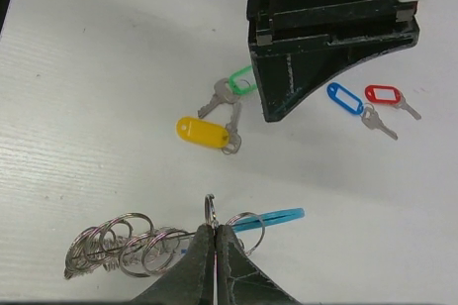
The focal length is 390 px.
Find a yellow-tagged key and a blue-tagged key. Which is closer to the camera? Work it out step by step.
Yellow-tagged key: pixel (198, 132), depth ≈ 34.0 cm
Blue-tagged key: pixel (338, 93), depth ≈ 41.8 cm
Depths: 34.0 < 41.8
Closer: yellow-tagged key
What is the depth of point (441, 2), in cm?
53.4
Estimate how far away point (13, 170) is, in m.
0.280
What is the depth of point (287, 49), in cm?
23.3
